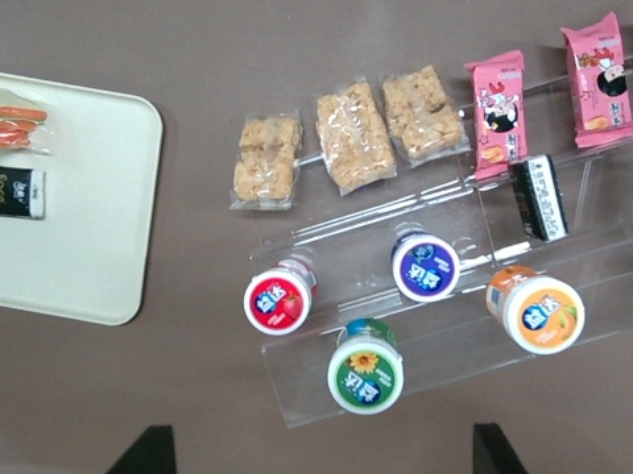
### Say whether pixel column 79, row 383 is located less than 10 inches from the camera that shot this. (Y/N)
N

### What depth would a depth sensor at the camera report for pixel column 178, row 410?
24.6 inches

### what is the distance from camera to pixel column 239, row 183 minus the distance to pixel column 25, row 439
-4.1 inches

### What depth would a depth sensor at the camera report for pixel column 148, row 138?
23.6 inches

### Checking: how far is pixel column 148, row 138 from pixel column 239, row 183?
5.4 inches

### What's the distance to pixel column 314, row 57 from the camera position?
22.6 inches

